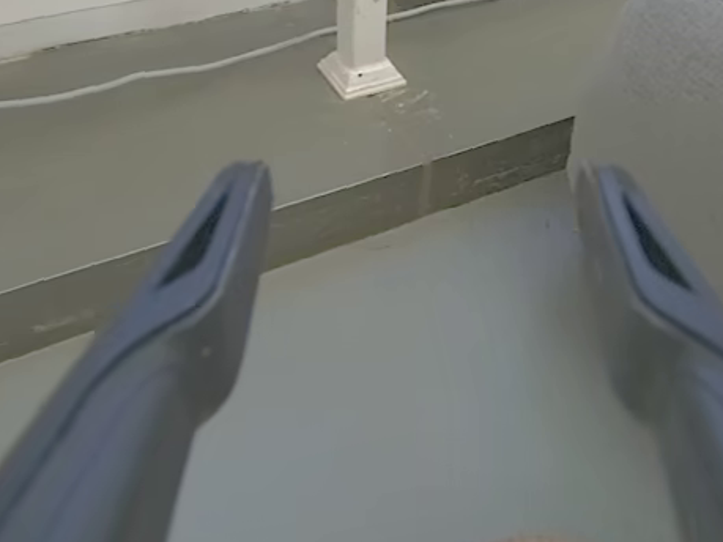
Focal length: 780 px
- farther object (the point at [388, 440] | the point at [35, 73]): point at [35, 73]
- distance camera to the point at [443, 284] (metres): 0.708
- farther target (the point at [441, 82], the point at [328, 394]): point at [441, 82]
